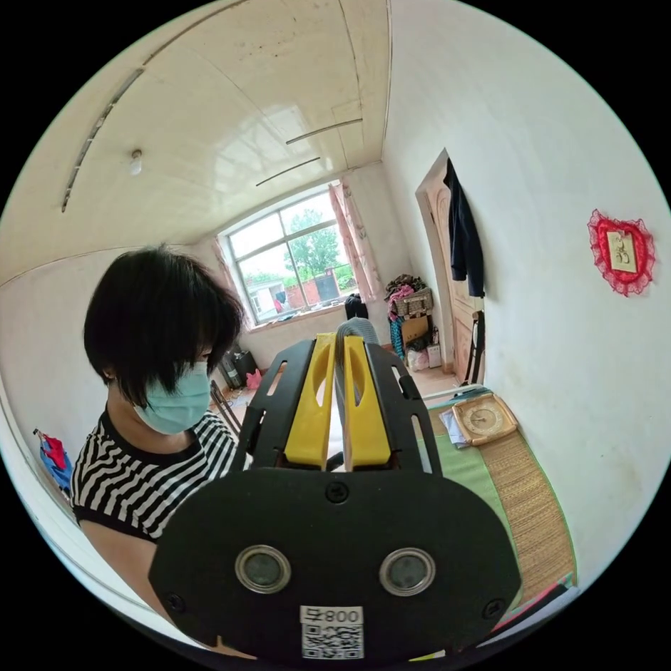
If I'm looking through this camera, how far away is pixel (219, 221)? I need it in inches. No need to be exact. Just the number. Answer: 132
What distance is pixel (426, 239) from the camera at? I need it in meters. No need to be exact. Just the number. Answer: 2.21
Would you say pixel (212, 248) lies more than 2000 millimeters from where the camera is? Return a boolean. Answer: true
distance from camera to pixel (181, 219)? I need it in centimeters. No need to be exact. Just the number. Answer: 255
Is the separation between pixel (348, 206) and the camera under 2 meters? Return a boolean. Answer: false
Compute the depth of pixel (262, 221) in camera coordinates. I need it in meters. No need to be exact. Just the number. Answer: 3.68
